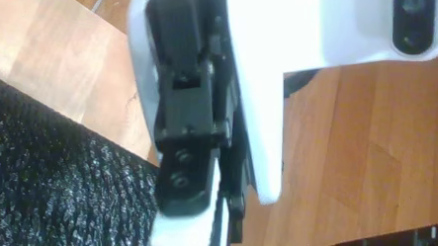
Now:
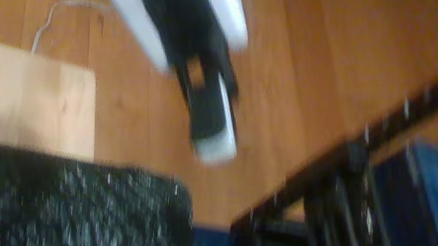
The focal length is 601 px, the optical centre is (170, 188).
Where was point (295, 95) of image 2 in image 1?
[327, 129]
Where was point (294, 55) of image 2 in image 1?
[339, 91]
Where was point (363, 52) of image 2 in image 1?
[404, 109]
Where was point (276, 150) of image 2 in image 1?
[293, 177]
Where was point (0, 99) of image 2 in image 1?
[79, 68]
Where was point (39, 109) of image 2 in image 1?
[112, 89]
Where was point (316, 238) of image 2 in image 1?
out of view
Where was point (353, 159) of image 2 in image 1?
out of view
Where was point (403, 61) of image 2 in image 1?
out of view
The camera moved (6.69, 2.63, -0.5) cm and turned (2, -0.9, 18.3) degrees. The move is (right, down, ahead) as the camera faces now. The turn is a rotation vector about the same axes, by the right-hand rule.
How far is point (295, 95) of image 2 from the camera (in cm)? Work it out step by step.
In image 1: (327, 129)
Lens distortion: small
With the camera's turn undone = (327, 129) rotated by (-2, 0.9, -18.3) degrees = (313, 102)
Shift in x = 313 - 295 = 18 px
Pixels from centre = 313 - 170 = 143 px
Depth = (focal length · move right - pixels from centre · move ahead) / shift = (601 · 6.69 - 143 · (-0.5)) / 18 = (4020.69 - (-71.5)) / 18 = 4092.19 / 18 = 227.3 cm
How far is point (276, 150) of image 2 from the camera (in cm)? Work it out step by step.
In image 1: (293, 177)
Lens distortion: small
With the camera's turn undone = (293, 177) rotated by (-2, 0.9, -18.3) degrees = (296, 158)
Shift in x = 296 - 276 = 20 px
Pixels from centre = 296 - 170 = 126 px
Depth = (focal length · move right - pixels from centre · move ahead) / shift = (601 · 6.69 - 126 · (-0.5)) / 20 = (4020.69 - (-63)) / 20 = 4083.69 / 20 = 204.2 cm
